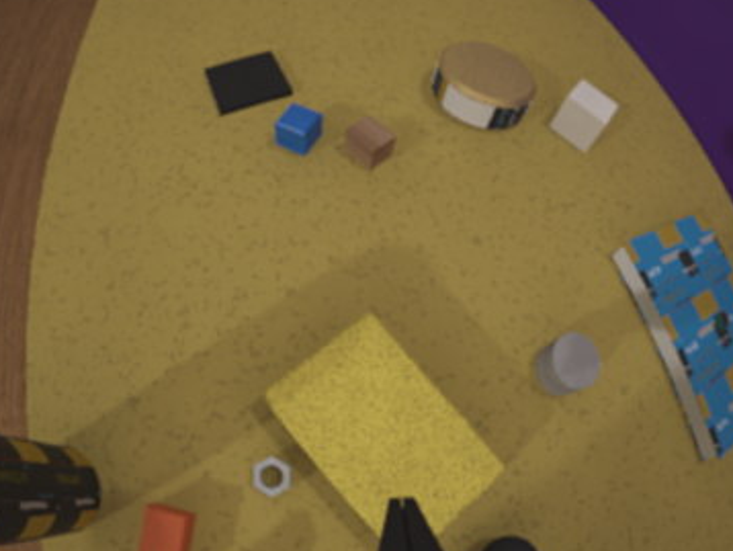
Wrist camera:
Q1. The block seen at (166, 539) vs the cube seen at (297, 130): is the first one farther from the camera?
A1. No

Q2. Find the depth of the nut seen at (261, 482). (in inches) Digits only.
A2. 8.3

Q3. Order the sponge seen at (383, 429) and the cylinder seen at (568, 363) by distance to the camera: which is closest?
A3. sponge

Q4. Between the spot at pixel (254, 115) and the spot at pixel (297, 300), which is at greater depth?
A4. spot at pixel (254, 115)

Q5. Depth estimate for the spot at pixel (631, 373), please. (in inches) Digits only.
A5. 10.6

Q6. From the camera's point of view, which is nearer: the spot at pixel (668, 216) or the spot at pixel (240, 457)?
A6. spot at pixel (240, 457)

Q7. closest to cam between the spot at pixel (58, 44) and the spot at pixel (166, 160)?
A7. spot at pixel (166, 160)

